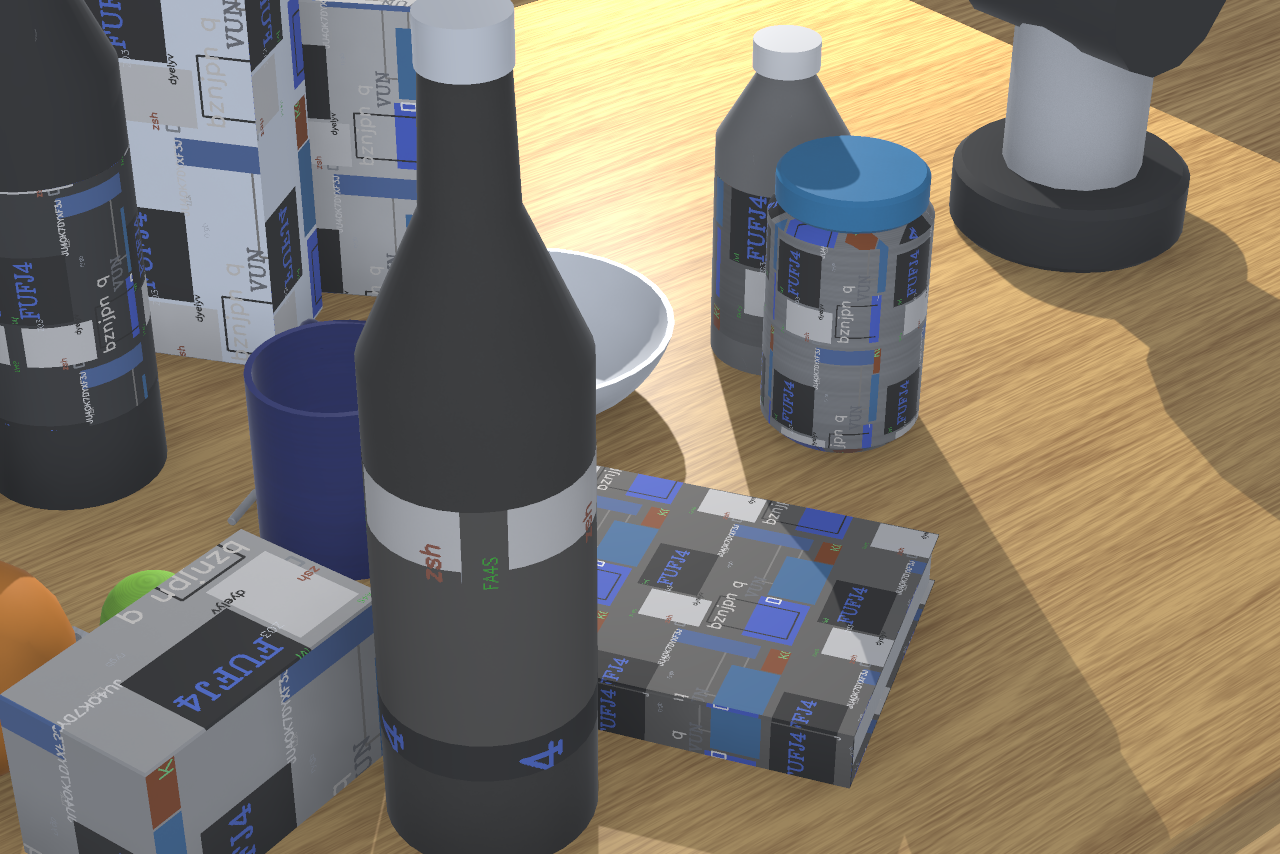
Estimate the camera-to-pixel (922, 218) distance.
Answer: 0.981 m.
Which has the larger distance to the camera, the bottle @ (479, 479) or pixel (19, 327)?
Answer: Pixel (19, 327).
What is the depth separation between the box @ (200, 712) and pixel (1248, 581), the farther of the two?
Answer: 0.182 m.
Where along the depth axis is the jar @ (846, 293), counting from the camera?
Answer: 0.976 m.
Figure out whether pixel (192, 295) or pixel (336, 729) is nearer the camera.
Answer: Pixel (336, 729).
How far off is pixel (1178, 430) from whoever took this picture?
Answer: 1.043 m.
